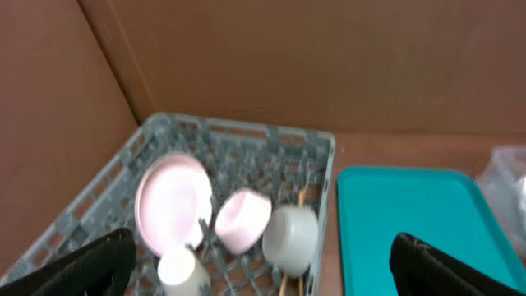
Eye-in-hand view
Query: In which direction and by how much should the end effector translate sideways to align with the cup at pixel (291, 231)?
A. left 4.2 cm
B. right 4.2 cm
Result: B
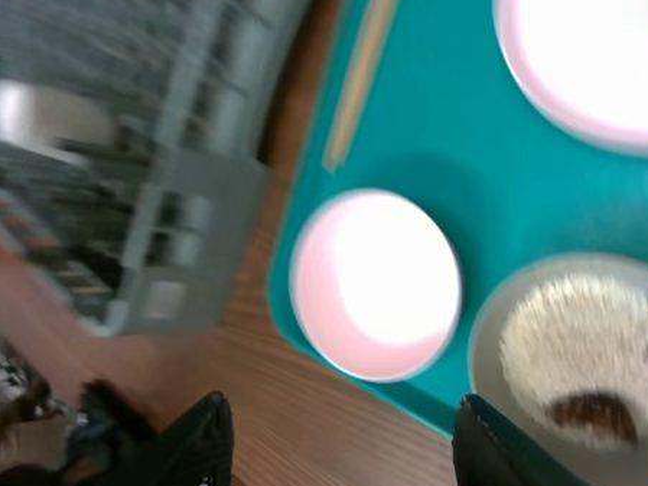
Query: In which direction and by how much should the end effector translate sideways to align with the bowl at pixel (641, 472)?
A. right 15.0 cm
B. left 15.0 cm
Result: A
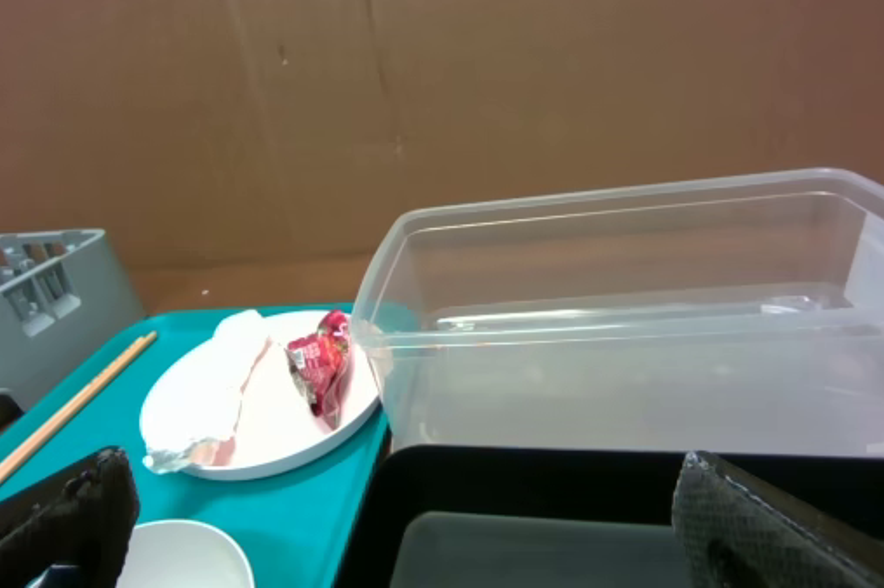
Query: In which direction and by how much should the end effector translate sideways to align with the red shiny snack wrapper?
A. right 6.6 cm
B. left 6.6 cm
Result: B
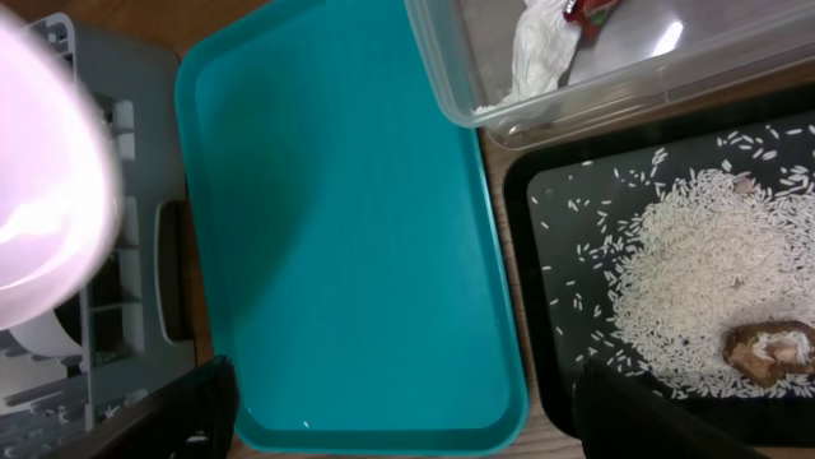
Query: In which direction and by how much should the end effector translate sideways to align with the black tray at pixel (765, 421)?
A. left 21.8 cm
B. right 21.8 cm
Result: B
